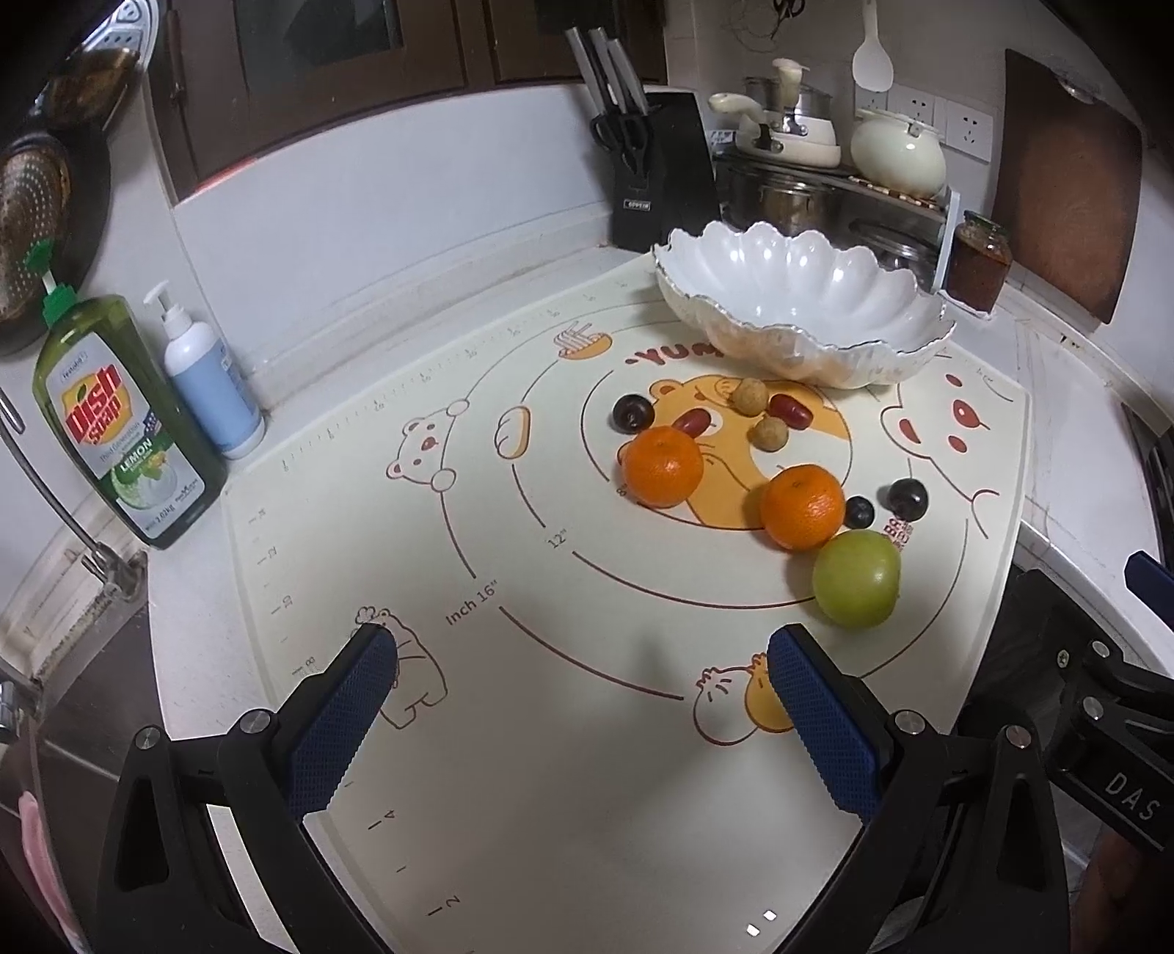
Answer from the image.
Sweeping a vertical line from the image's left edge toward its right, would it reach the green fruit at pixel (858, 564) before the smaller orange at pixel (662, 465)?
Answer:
No.
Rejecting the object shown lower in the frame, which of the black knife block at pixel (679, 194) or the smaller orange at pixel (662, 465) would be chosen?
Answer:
The black knife block.
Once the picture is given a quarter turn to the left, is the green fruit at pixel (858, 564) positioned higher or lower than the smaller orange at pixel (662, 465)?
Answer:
Higher.
